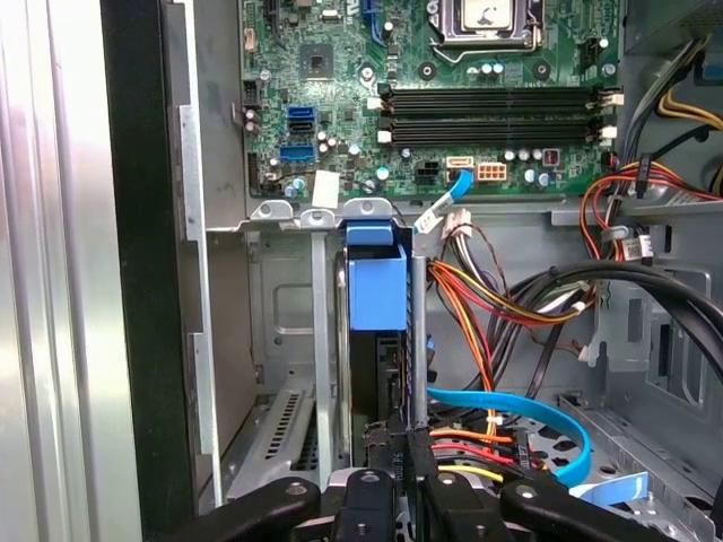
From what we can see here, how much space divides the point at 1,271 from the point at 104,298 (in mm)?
78

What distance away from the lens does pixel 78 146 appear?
31.7 centimetres

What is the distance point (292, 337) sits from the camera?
1.072 feet

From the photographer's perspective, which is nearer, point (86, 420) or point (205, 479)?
point (205, 479)

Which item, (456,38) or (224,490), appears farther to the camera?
(456,38)

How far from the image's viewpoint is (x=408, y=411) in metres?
0.177

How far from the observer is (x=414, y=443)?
0.140 metres

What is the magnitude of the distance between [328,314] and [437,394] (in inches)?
3.36

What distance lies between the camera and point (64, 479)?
341mm

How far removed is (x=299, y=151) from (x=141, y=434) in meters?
0.202

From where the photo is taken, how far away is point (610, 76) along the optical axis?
11.54 inches

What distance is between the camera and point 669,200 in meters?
0.265

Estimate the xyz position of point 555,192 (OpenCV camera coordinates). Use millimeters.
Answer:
(133, -58, 305)

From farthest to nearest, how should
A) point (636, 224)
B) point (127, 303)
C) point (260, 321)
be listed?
point (260, 321), point (636, 224), point (127, 303)

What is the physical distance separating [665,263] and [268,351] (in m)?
0.261

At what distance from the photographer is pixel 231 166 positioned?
27.6 cm

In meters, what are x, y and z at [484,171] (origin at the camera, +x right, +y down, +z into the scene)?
(0.080, -0.068, 0.290)
